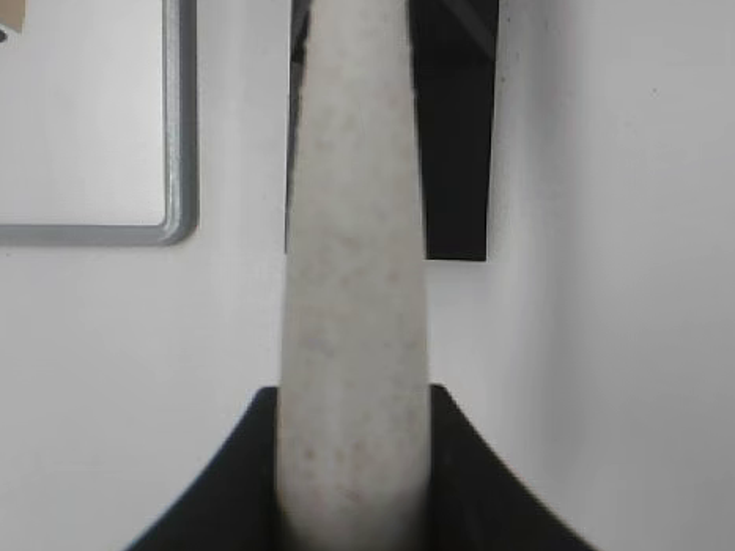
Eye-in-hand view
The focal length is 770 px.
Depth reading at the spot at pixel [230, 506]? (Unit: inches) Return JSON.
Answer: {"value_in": 3.3}
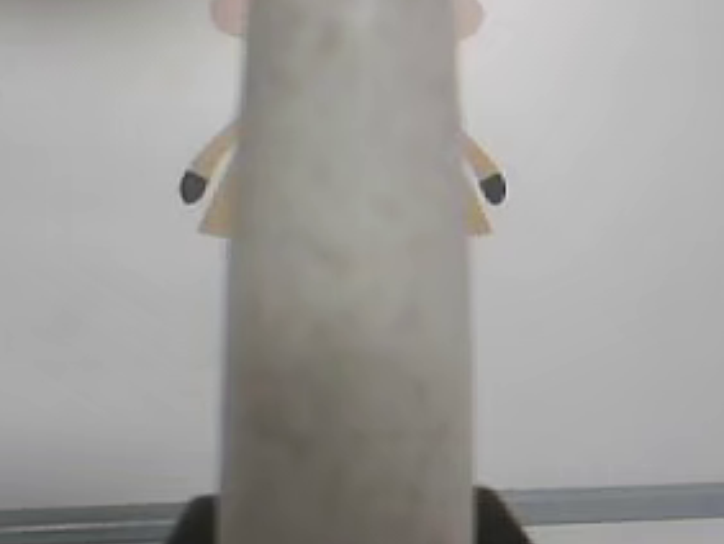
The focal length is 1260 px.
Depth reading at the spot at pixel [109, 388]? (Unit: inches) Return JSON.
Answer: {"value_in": 10.1}
